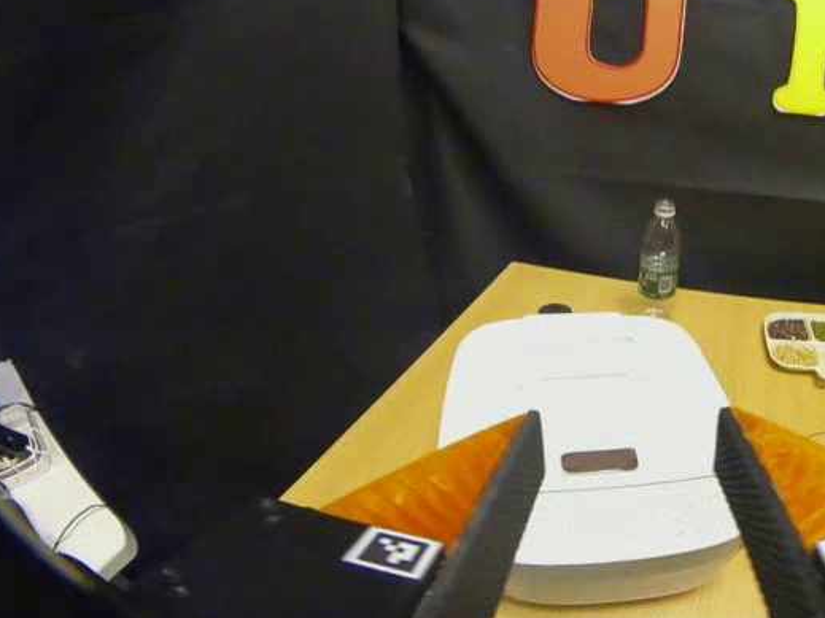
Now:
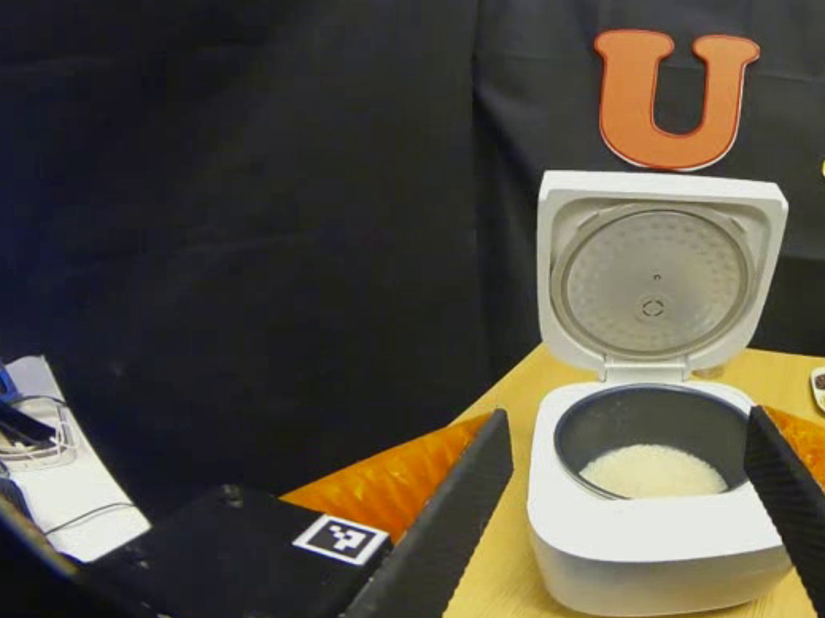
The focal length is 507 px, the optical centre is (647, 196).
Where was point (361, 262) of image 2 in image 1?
[295, 222]
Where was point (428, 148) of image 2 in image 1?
[356, 97]
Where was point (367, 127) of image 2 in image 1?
[291, 81]
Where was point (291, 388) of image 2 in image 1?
[240, 359]
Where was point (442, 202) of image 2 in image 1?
[375, 152]
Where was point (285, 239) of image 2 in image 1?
[216, 205]
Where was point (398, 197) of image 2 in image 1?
[327, 151]
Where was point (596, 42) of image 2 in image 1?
out of view
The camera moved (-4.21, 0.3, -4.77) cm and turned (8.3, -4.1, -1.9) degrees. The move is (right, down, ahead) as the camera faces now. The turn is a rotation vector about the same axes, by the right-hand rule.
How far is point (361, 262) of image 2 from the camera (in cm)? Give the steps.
Same point in image 1: (295, 222)
Lens distortion: too large to triangulate
Depth ≈ 75.8 cm
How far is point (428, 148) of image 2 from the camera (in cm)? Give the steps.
Same point in image 1: (356, 97)
Lens distortion: too large to triangulate
Depth ≈ 86.0 cm
